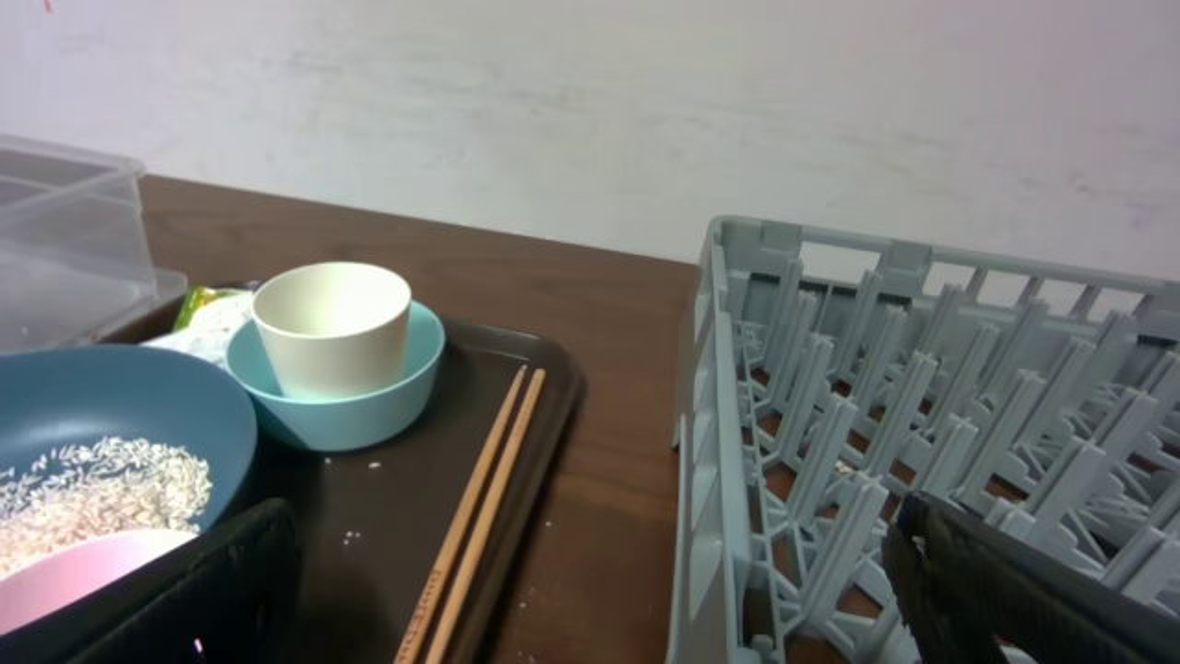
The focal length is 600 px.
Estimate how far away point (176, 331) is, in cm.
37.7
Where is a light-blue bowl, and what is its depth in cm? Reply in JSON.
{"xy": [338, 425], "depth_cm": 30.2}
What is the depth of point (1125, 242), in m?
0.53
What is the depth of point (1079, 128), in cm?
49.9
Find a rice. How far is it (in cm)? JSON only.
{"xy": [124, 486], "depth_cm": 28.8}
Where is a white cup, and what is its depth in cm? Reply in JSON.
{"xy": [334, 305], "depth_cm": 33.0}
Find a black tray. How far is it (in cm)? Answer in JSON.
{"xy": [391, 504], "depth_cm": 30.4}
